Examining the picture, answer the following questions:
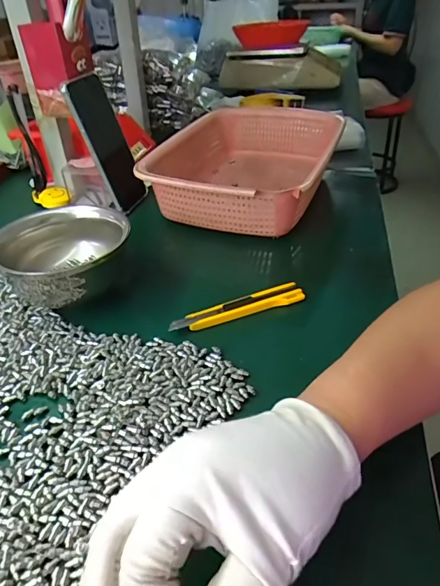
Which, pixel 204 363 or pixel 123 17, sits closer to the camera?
pixel 204 363

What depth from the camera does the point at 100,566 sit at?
0.158m

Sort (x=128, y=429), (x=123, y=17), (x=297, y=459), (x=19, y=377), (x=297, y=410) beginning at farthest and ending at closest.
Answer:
(x=123, y=17) > (x=19, y=377) > (x=128, y=429) > (x=297, y=410) > (x=297, y=459)

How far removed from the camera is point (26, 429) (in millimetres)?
292

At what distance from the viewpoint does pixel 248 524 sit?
0.511ft

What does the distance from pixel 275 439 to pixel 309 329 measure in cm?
19.8

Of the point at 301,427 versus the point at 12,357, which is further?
the point at 12,357

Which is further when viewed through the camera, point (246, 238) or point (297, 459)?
point (246, 238)

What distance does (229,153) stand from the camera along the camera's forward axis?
27.39 inches

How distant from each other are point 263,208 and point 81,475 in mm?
316

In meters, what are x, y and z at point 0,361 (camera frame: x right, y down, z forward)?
(-0.179, 0.056, 0.341)

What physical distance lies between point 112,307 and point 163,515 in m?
0.287

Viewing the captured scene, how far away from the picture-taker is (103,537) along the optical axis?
0.165m

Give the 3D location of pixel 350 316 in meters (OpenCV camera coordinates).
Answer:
(0.122, 0.022, 0.389)

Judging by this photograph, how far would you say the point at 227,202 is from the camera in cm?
46.2

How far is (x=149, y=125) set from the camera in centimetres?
84.9

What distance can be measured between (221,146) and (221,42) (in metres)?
0.939

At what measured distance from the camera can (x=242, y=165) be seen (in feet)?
2.327

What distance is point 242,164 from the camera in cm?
70.9

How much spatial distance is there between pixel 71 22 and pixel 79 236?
0.251 metres

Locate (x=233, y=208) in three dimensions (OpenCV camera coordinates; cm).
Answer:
(1.5, -9.4, 46.4)

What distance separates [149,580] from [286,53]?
121.4 cm

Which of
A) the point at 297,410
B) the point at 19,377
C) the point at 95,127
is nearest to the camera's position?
the point at 297,410
